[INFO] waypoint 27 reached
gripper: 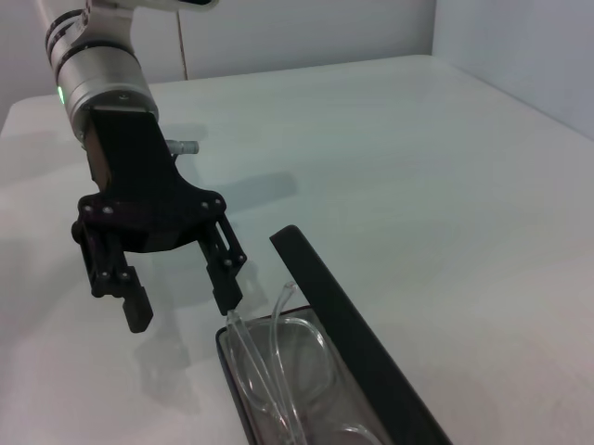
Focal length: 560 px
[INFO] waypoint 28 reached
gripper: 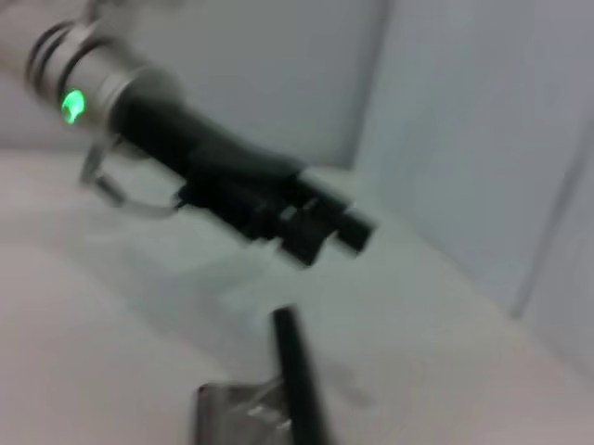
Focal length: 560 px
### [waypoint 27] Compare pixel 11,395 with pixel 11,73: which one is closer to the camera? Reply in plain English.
That's pixel 11,395.

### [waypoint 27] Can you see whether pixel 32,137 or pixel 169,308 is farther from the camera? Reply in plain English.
Pixel 32,137 is farther.

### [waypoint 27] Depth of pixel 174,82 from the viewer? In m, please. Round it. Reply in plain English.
About 0.76 m from the camera.

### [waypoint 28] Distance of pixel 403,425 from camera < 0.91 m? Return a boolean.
True

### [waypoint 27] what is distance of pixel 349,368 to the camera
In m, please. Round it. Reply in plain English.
I'd say 0.33 m.

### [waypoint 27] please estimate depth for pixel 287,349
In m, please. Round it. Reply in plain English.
It's roughly 0.35 m from the lens.

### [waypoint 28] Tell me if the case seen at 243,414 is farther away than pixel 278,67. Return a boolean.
False

